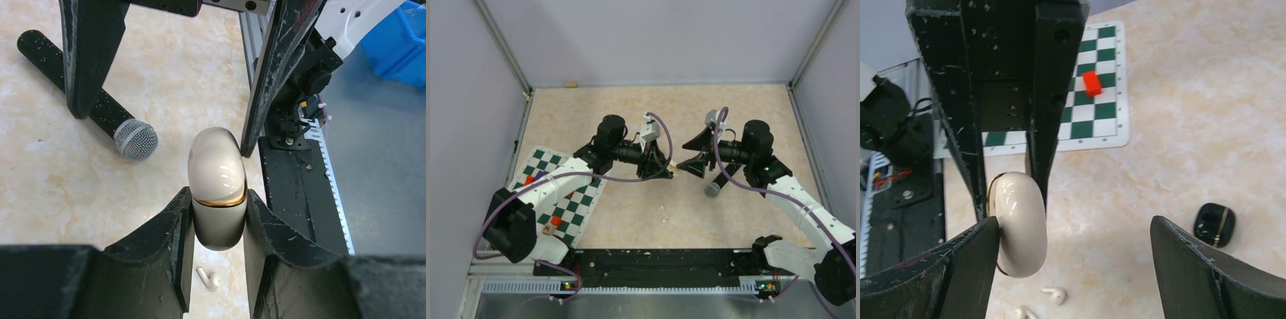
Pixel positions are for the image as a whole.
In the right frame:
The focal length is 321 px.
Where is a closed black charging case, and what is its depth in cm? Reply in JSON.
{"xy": [1214, 224], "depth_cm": 36.9}
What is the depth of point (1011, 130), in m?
0.218
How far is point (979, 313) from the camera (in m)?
0.118
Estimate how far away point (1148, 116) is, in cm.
50.7
